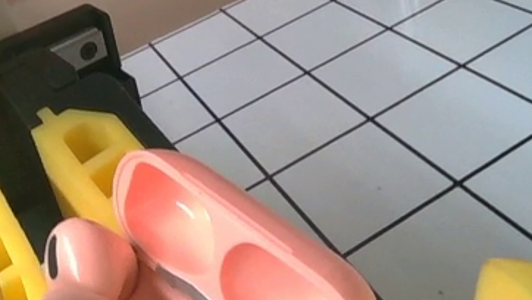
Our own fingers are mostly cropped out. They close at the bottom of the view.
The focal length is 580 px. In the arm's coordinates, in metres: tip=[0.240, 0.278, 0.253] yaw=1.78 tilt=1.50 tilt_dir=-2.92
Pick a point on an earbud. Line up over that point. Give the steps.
Earbud: pixel (91, 265)
Going straight down, the gripper lands at: (236, 296)
Gap right in the image ≈ -0.024 m
Gap up in the image ≈ 0.007 m
Image right, in the arm's axes = (cos(yaw), sin(yaw)) = (cos(1.78), sin(1.78)) = (-0.208, 0.978)
Image up, in the arm's axes = (-sin(yaw), cos(yaw)) = (-0.978, -0.208)
Move = gap right × image right + gap up × image up = -0.024 × (-0.208, 0.978) + 0.007 × (-0.978, -0.208) = (-0.002, -0.025) m
Goal = tip + move = (0.240, 0.278) + (-0.002, -0.025) = (0.238, 0.253) m
Length of the move = √((-0.002)² + (-0.025)²) = 0.025 m
Lined up already (within 0.02 m)? 0.025 ≥ 0.02, so no
